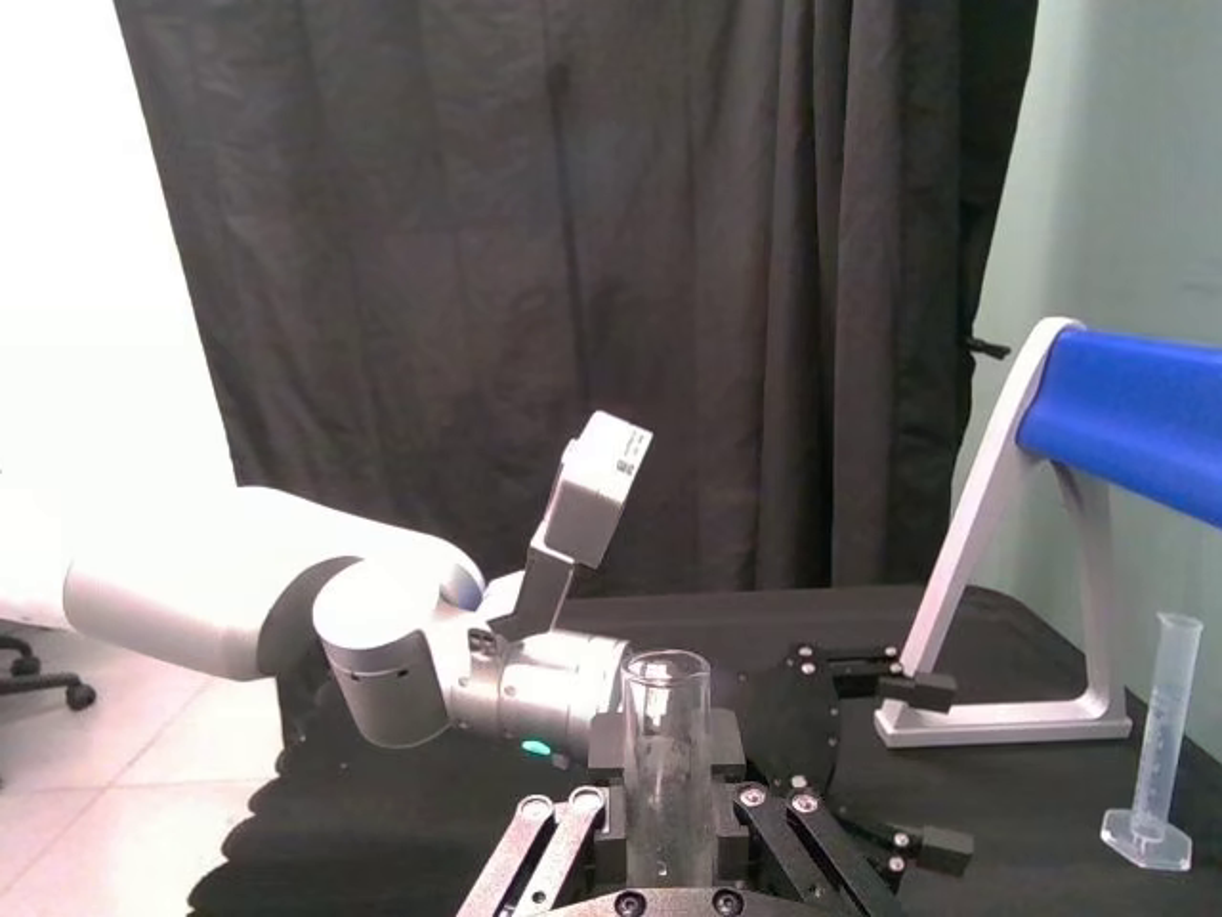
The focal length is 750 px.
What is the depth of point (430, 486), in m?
1.263
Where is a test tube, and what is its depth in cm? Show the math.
Pixel: (667, 755)
Endpoints: (623, 770), (711, 768)
Size in the image = sqrt((711 - 623)^2 + (770 - 768)^2) = 88 px
Physical size ≈ 1.7 cm
Depth = focal length * physical size / size in the image = 750 * 1.7 / 88 = 14.5 cm
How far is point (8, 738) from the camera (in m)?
1.793
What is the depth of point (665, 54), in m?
1.025
